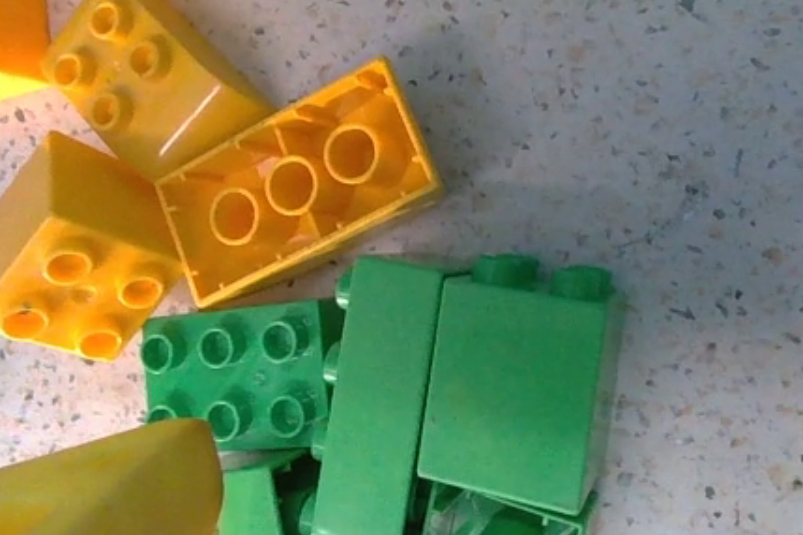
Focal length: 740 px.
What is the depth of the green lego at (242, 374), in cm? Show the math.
Actual size ≈ 3.2 cm
Edge pixels: (240, 308), (245, 449)
Size in the image = √((245 − 240)² + (449 − 308)²) = 141 px
Depth = focal length × actual size ÷ size in the image = 740 × 3.2 ÷ 141 = 16.8 cm
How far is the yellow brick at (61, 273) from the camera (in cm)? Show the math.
Actual size ≈ 4.5 cm
Edge pixels: (15, 337), (135, 174)
Size in the image = √((135 − 15)² + (337 − 174)²) = 202 px
Depth = focal length × actual size ÷ size in the image = 740 × 4.5 ÷ 202 = 16.5 cm
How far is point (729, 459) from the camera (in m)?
0.154
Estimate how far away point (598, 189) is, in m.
0.165
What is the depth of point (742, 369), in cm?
15.4
